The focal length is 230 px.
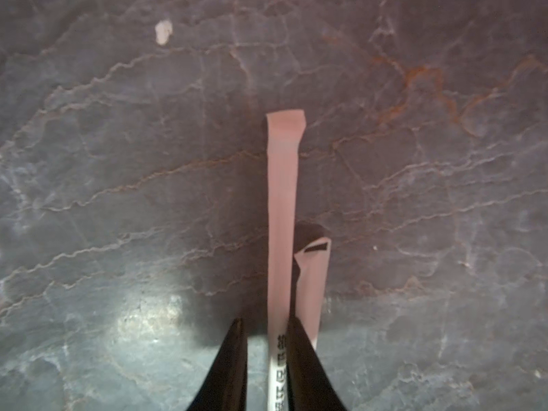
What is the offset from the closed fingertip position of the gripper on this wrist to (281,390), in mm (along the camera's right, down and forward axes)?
(7, 27, 7)

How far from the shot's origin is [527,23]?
0.308 ft

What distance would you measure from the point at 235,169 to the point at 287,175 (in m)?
0.020

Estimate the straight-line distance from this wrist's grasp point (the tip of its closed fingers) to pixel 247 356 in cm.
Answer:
1.1

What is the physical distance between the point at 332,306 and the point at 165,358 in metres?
0.075

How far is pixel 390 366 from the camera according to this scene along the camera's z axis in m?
0.115

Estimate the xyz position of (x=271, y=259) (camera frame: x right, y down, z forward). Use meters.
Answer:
(-0.001, 0.020, 0.093)

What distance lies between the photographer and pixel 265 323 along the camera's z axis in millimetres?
101

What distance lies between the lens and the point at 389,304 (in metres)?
0.108

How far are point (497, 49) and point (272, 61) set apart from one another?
0.090 m

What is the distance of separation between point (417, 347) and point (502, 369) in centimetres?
5.2

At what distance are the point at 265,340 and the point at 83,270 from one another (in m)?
0.078

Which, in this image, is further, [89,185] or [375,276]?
[375,276]

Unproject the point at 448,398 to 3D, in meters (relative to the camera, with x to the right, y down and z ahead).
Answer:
(0.090, 0.093, 0.124)

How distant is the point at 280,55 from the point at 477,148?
90 mm

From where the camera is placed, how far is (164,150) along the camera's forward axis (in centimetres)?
8.2

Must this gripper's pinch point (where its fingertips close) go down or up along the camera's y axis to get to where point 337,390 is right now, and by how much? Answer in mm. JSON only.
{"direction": "down", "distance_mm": 33}

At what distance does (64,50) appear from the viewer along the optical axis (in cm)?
7.2

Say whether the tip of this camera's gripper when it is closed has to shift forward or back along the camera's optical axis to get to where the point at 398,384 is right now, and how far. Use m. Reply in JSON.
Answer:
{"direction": "forward", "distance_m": 0.022}

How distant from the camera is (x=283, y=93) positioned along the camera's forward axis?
0.085 m

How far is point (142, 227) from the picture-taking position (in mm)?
86

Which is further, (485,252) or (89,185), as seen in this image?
(485,252)

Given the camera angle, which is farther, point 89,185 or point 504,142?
point 504,142

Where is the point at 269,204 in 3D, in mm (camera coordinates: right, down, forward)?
(-2, 0, 90)

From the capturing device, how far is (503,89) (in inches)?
3.84
